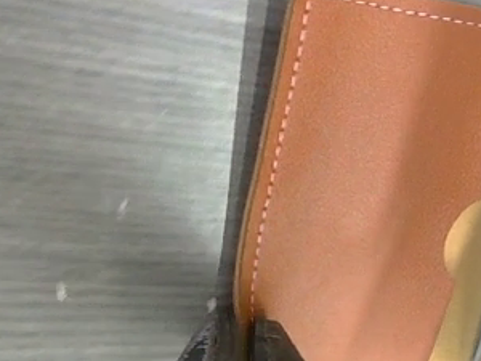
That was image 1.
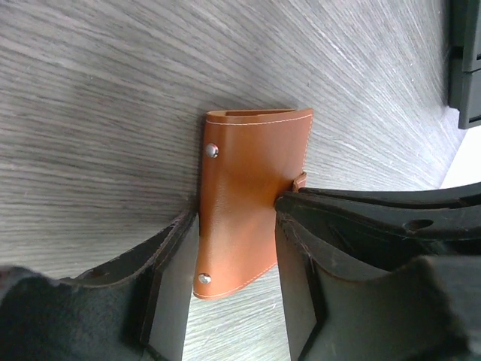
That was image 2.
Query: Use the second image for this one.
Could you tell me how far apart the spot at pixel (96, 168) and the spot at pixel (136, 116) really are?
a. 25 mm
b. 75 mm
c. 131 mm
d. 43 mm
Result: a
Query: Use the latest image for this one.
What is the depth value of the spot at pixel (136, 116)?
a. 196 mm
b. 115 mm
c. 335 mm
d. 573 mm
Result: b
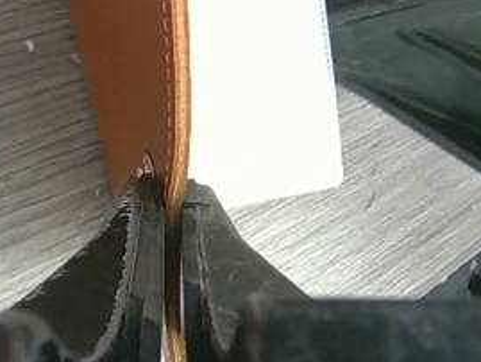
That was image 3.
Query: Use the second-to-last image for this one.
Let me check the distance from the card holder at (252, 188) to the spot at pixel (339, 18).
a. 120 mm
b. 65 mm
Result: a
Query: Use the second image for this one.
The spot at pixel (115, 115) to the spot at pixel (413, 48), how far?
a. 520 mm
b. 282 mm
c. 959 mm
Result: b
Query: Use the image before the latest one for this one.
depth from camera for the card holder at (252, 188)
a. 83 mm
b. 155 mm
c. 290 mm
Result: b
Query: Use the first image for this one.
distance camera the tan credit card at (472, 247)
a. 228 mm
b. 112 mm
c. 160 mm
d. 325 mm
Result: c
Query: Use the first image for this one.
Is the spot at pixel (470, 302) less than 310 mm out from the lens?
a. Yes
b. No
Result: a
